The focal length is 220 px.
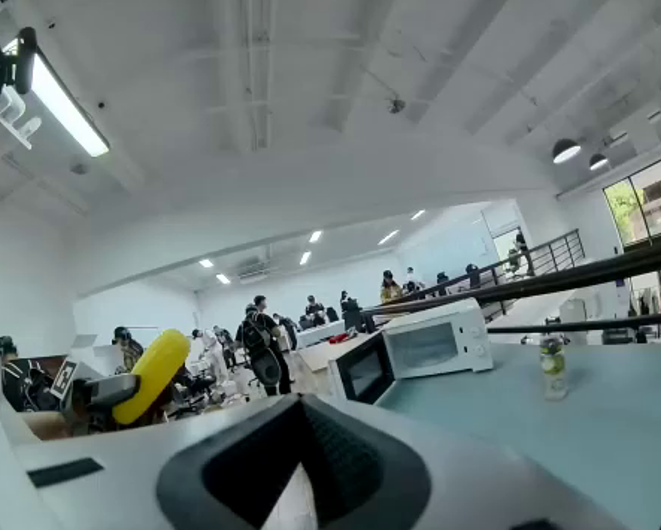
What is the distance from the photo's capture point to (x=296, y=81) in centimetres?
210.0

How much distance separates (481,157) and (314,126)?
3.24 meters

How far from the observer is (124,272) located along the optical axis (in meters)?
1.94

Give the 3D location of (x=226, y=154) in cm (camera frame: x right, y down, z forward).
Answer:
(-127.5, -140.6, 250.6)

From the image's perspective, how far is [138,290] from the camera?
3217 millimetres

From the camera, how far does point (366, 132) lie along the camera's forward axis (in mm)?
3165

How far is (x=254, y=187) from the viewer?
2510 mm

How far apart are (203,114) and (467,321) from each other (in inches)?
111.16

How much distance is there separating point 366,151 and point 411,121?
3.780 feet

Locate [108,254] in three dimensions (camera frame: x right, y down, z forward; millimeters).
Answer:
(-2569, -166, 1919)

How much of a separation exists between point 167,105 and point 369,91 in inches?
88.84

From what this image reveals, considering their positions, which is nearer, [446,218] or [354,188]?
[354,188]

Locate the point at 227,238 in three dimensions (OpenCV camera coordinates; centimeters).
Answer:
(-112.6, -30.7, 232.2)

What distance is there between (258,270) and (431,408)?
490.6 centimetres

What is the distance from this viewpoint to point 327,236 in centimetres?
522.7

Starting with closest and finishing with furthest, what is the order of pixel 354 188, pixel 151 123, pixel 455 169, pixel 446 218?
pixel 151 123, pixel 354 188, pixel 455 169, pixel 446 218

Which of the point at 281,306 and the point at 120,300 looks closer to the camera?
the point at 120,300

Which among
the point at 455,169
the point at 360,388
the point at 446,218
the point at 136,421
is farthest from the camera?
the point at 446,218

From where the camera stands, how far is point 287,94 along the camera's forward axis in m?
2.22

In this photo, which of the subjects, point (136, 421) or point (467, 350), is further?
point (467, 350)

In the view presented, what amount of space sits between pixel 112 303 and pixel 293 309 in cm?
364.4

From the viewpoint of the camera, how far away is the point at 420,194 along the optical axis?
315.0 cm

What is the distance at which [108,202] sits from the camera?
2.00 metres
